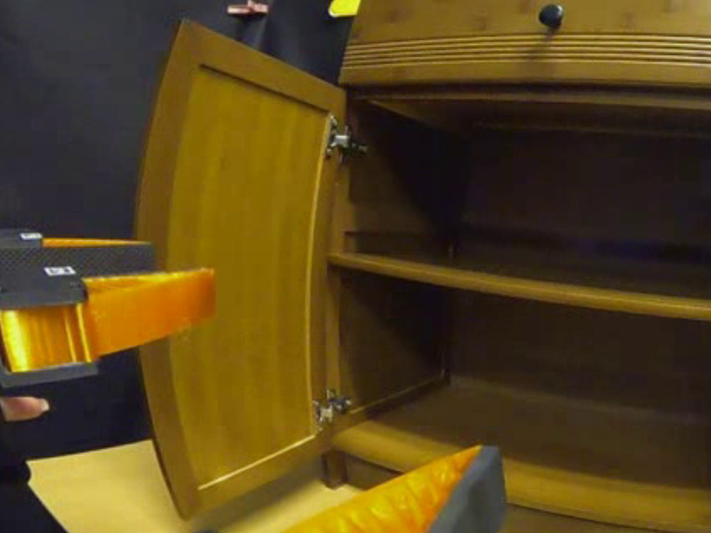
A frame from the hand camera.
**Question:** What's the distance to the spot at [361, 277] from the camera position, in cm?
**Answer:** About 68.7 centimeters.

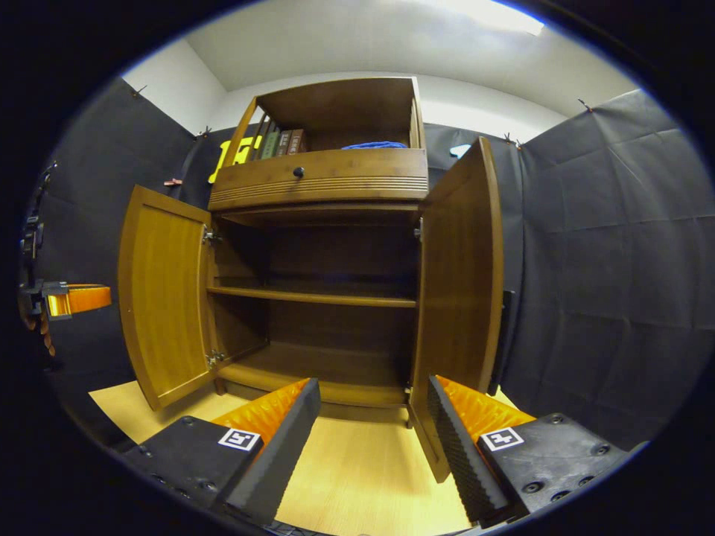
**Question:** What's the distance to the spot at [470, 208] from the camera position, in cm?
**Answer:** About 23.4 centimeters.

